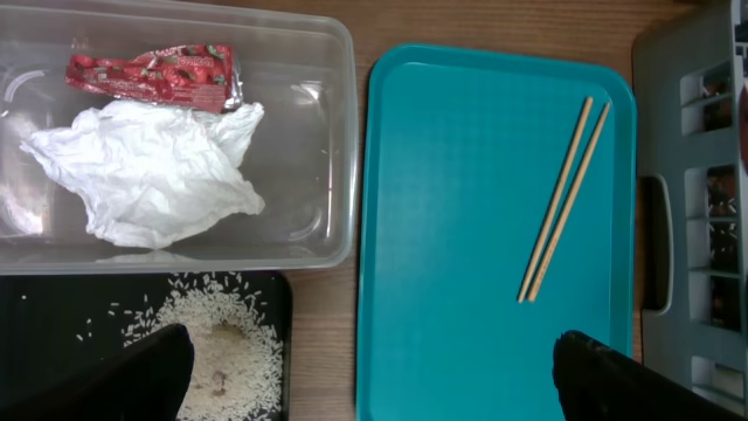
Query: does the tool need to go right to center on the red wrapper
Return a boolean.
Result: false
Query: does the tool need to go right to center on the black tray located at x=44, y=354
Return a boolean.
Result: false
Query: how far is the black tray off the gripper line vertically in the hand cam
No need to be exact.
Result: down by 19 cm
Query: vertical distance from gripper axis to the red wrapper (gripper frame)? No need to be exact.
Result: up by 4 cm
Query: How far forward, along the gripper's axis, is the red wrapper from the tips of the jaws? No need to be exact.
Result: 27 cm
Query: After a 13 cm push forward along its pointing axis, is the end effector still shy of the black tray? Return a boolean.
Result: true
